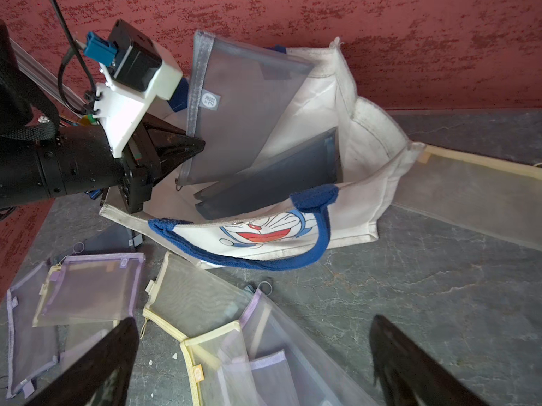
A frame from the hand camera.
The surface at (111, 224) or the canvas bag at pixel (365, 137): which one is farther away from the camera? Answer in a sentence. My answer is the surface at (111, 224).
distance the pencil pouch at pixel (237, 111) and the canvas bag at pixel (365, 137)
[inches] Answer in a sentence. It comes to 5.4 in.
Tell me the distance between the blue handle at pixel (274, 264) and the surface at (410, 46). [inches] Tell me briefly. Close to 14.5 in.
